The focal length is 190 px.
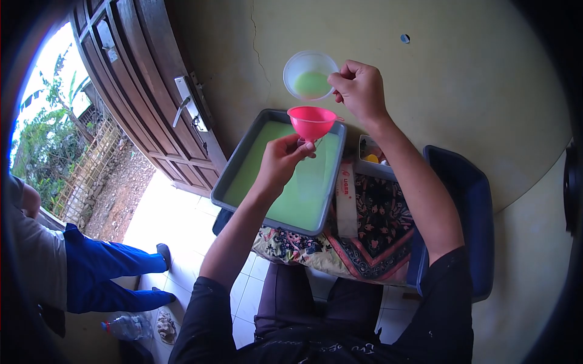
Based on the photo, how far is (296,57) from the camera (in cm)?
24.1

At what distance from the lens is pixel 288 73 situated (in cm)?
26.0

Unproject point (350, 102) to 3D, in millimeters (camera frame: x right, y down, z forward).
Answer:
(79, -123, 237)

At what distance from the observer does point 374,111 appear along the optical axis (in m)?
0.224

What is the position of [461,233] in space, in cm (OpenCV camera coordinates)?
(27.4, 7.4, 20.6)

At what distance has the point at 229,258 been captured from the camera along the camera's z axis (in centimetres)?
31.2

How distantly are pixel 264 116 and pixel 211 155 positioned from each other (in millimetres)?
324

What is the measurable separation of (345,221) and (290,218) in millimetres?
192

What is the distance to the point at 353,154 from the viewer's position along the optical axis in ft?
2.120

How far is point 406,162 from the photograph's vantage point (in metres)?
0.227

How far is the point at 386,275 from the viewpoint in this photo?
46.1 cm

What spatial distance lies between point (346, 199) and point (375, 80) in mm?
399

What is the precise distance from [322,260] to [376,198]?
0.277 metres

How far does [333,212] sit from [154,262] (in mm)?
1103

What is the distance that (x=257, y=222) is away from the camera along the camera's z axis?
0.335 metres

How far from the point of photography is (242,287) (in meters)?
1.035

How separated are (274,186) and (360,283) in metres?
0.641

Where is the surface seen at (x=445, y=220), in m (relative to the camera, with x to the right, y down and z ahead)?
(0.228, 0.047, 0.210)
